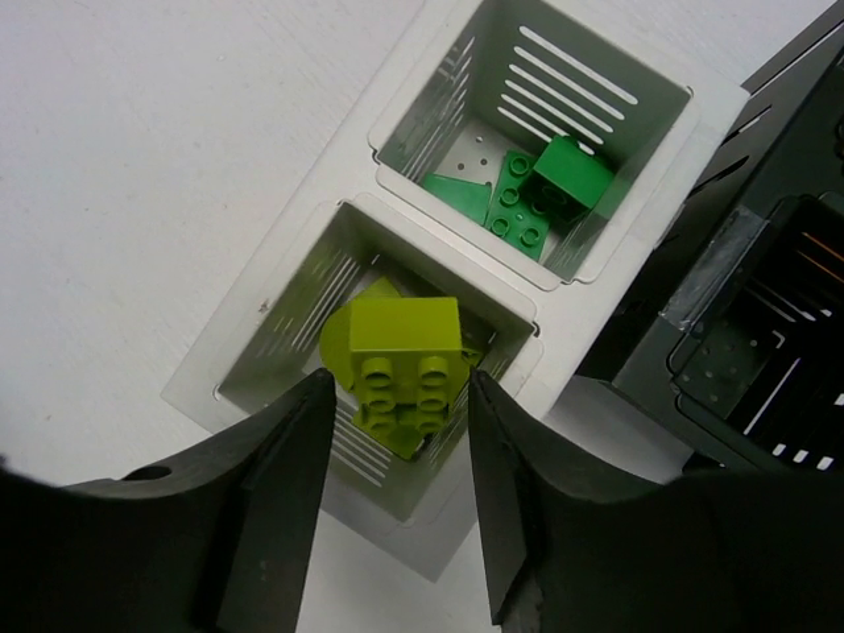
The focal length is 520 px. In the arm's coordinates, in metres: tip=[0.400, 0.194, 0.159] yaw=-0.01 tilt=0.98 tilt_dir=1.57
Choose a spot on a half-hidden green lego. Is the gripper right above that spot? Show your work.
Half-hidden green lego: pixel (467, 197)
Spot straight below the gripper: (401, 381)
Gap right in the picture: about 0.025 m
Gap up in the picture: about 0.084 m
Picture right, in the arm's axes = (cos(yaw), sin(yaw)) = (cos(-0.01), sin(-0.01)) = (1.000, -0.010)
Picture up, in the arm's axes = (-sin(yaw), cos(yaw)) = (0.010, 1.000)
Move = gap right * picture right + gap up * picture up = 0.025 * (1.000, -0.010) + 0.084 * (0.010, 1.000) = (0.026, 0.084) m
Goal = tip + move = (0.400, 0.194) + (0.026, 0.084) = (0.426, 0.278) m
Length of the move = sqrt(0.026^2 + 0.084^2) = 0.088 m
Lined up (within 0.02 m)? 0.088 >= 0.02, so no
